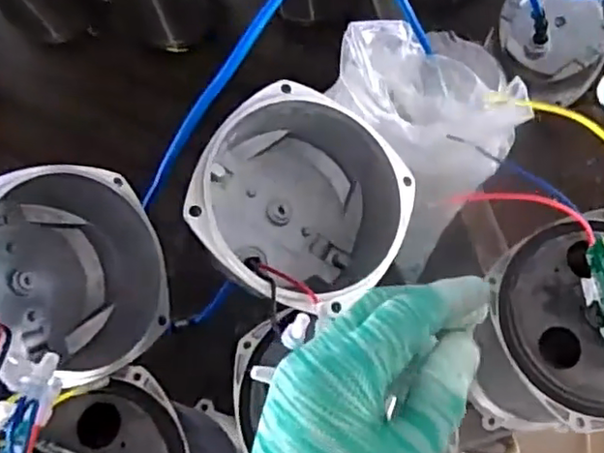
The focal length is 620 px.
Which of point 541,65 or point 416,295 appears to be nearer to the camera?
point 416,295

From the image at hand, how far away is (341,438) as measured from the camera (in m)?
0.236

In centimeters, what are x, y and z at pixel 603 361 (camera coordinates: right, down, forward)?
(19.4, 8.6, 37.4)

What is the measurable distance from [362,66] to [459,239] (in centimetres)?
22.8

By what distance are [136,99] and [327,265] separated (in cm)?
54.4

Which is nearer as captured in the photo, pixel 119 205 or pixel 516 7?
pixel 119 205

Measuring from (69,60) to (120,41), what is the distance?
0.081m

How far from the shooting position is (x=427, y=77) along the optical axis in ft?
1.906

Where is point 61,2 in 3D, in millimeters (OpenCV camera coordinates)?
(-285, -272, 781)

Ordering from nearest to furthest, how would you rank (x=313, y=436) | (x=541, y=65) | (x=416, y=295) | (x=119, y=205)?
(x=313, y=436) < (x=416, y=295) < (x=119, y=205) < (x=541, y=65)

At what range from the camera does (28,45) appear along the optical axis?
831 millimetres

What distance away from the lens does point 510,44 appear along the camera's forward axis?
0.652m

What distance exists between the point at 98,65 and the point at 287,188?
0.522 metres

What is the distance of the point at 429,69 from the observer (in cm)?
57.5

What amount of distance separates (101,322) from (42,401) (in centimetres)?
13.5

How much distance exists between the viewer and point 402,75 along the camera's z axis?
57.7 cm

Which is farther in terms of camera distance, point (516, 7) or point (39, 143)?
point (39, 143)

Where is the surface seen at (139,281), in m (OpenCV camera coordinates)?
(-0.113, 0.039, 0.463)

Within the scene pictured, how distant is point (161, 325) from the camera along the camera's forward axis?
17.57 inches

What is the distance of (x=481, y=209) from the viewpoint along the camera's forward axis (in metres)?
0.648

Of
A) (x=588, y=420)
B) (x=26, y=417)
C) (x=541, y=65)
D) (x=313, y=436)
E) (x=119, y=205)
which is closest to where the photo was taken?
(x=313, y=436)

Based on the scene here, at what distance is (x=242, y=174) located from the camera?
0.435 meters

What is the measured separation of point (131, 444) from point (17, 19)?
23.98 inches
